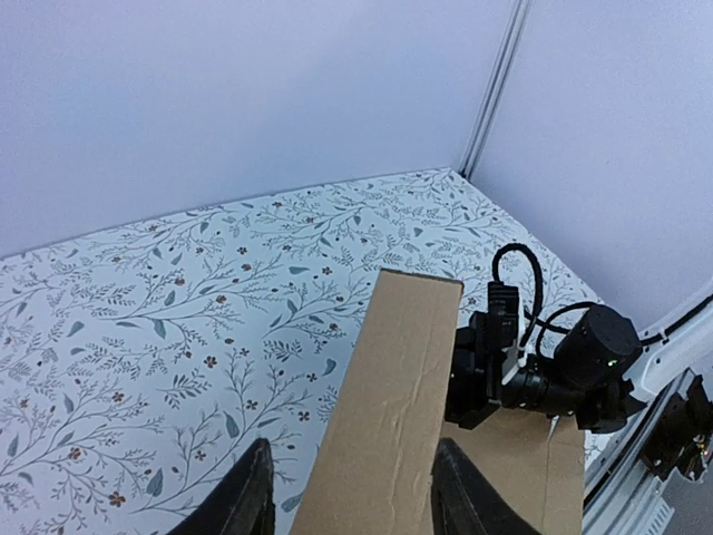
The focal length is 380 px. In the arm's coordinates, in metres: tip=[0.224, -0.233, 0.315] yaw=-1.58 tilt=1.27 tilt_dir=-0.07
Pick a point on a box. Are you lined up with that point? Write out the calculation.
Box: at (370, 479)
Going straight down, the gripper lands at: (314, 515)
Offset right in the image ≈ 0.027 m
Offset up in the image ≈ 0.018 m
Image right, in the arm's axes = (cos(yaw), sin(yaw)) = (cos(-1.58), sin(-1.58)) = (-0.009, -1.000)
Image up, in the arm's axes = (-sin(yaw), cos(yaw)) = (1.000, -0.009)
Move = offset right · image right + offset up · image up = 0.027 · (-0.009, -1.000) + 0.018 · (1.000, -0.009) = (0.018, -0.027) m
Goal = tip + move = (0.224, -0.233) + (0.018, -0.027) = (0.242, -0.260) m
Distance to move = √(0.018² + (-0.027)²) = 0.032 m
Lined up (within 0.02 m)? 0.032 ≥ 0.02, so no
